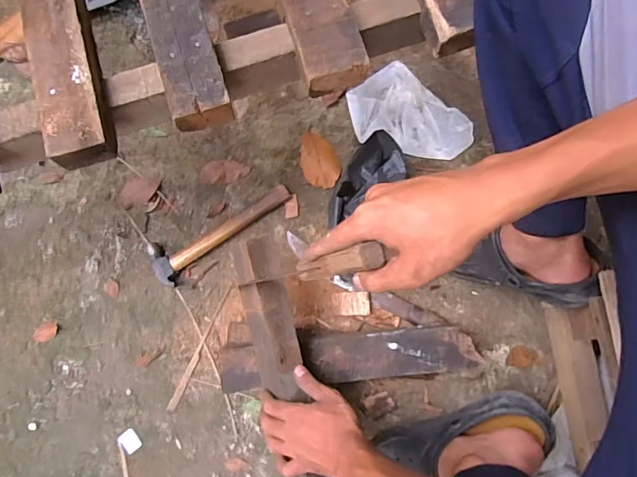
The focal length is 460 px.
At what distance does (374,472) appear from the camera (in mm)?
403

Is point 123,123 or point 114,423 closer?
point 123,123

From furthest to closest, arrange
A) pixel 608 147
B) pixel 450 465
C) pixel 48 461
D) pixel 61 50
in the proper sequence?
pixel 48 461 > pixel 450 465 > pixel 61 50 > pixel 608 147

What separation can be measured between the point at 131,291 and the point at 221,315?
149mm

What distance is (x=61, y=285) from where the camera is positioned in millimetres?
733

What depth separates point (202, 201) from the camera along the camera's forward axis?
0.78 metres

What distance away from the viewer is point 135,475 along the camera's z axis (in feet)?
2.24

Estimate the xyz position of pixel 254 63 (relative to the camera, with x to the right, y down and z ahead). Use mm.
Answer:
(-69, -190, 498)

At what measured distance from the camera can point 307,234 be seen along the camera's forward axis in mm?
766

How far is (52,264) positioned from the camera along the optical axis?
73.9 centimetres

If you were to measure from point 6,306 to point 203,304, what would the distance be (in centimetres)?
30.5

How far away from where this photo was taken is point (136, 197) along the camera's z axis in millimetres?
762

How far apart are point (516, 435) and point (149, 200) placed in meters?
0.64

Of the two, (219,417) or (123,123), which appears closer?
(123,123)

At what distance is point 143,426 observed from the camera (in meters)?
0.69

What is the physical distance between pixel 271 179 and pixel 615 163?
1.859ft

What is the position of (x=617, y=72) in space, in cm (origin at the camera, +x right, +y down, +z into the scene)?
(22.3, -12.4, 34.2)

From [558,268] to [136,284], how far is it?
620 millimetres

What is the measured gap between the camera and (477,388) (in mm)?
708

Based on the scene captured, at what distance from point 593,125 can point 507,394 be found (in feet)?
1.39

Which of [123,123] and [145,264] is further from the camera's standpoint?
[145,264]

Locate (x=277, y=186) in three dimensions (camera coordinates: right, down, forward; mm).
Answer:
(-69, -88, 774)

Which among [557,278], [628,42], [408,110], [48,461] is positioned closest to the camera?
[628,42]
